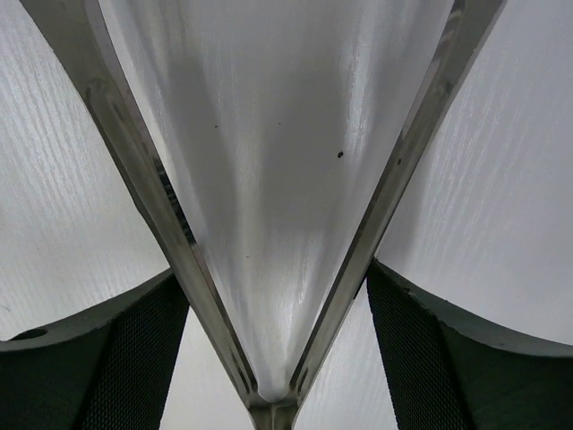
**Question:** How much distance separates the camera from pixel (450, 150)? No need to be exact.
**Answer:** 12 centimetres

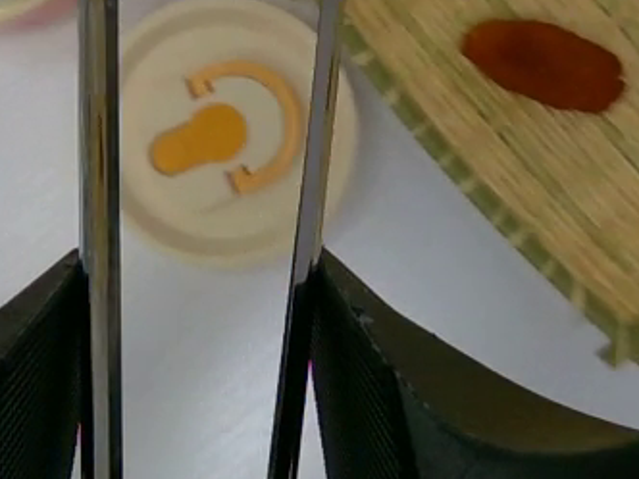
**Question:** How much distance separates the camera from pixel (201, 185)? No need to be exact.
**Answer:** 31 centimetres

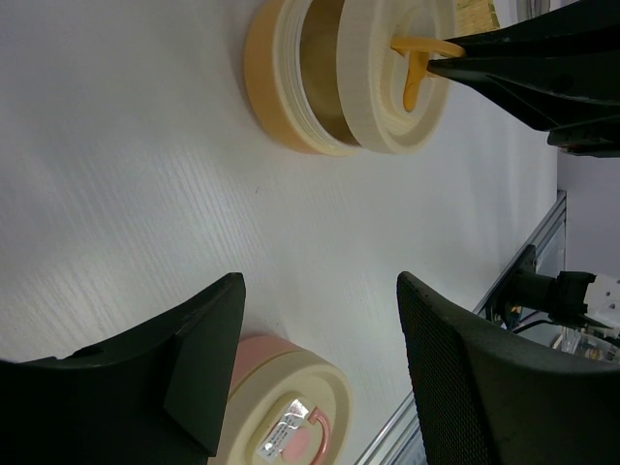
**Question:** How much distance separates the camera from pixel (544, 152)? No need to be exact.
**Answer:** 71 centimetres

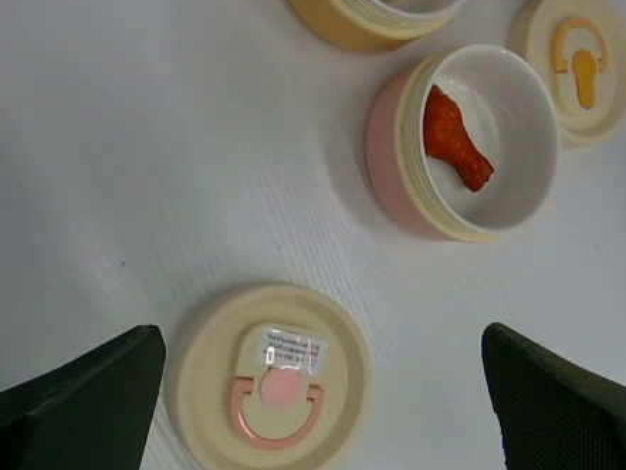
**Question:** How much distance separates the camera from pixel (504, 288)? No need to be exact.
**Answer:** 39 centimetres

